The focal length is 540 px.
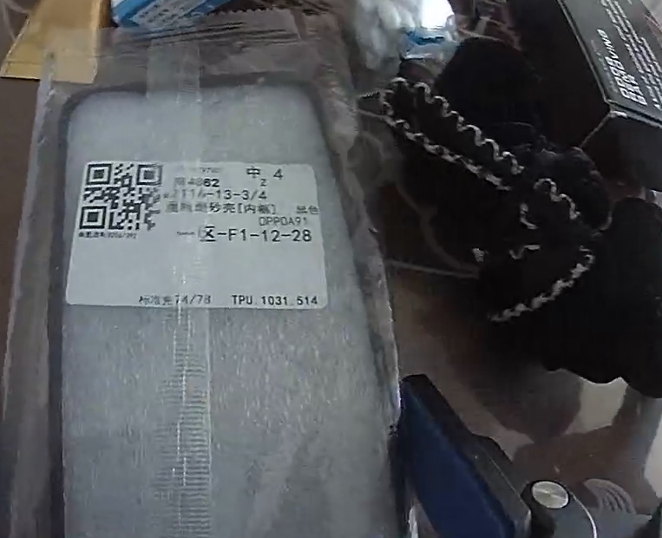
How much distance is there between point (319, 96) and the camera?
0.463 ft

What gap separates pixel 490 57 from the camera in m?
0.130

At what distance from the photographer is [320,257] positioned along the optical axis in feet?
0.397

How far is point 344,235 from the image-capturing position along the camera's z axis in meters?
0.125

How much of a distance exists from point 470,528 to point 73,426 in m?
0.078

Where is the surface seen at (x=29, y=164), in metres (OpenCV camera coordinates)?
(-0.083, -0.029, 0.130)

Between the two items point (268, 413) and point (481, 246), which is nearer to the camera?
point (268, 413)

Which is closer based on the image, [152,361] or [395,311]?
[152,361]

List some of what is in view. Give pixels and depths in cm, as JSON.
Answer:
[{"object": "phone case", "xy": [214, 413], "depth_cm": 10.1}, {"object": "flat gold packet", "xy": [58, 14], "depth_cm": 15.1}, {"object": "white printed label", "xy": [199, 232], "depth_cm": 11.7}]

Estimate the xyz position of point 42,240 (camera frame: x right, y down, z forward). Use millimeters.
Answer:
(-66, -6, 110)

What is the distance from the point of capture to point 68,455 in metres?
0.092

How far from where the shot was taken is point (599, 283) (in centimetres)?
11.3

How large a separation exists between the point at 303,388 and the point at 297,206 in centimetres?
4.3

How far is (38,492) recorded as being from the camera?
88 millimetres

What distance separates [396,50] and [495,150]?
0.170 ft

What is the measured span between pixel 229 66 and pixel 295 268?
6.4 cm

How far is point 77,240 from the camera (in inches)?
4.34

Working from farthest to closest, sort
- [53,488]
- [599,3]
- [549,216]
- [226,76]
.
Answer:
[599,3], [226,76], [549,216], [53,488]
